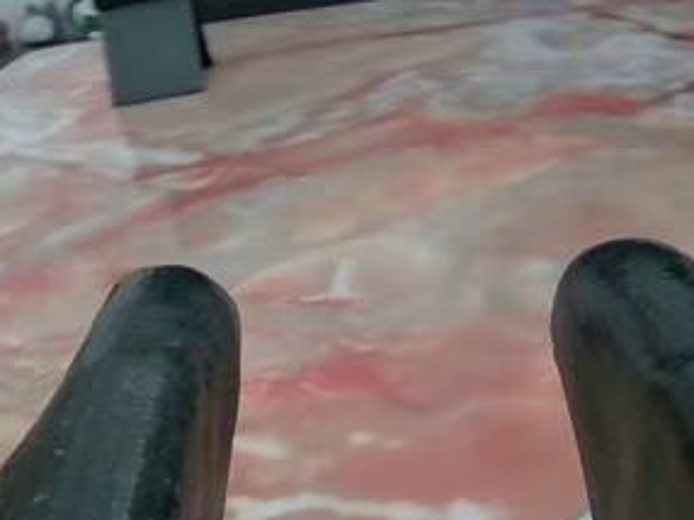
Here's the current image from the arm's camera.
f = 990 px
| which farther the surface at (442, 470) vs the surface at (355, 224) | surface at (355, 224) |
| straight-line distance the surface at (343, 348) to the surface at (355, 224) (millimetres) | 102 |
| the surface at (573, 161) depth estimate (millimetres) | 459 |
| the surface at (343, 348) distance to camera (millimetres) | 338 |
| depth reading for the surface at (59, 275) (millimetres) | 429 |
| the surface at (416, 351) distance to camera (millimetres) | 330 |
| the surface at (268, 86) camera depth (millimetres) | 660 |
